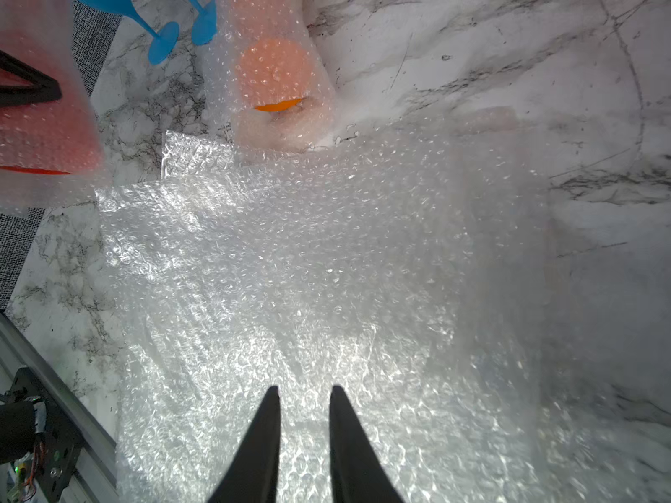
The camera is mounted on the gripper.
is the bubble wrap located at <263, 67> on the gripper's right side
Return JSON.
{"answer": false}
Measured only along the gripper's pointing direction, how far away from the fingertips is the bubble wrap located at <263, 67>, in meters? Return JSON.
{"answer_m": 0.214}
